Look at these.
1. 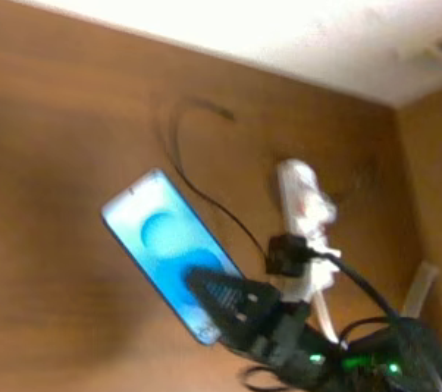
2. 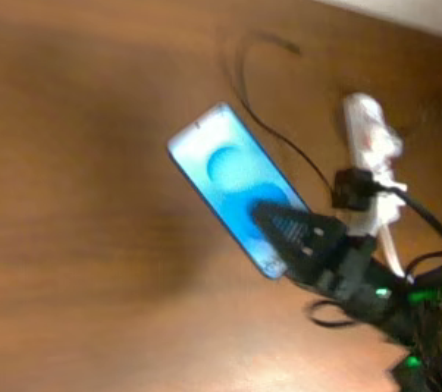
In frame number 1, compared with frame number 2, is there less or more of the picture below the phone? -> less
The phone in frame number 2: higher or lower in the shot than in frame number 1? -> higher
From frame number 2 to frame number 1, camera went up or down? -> up
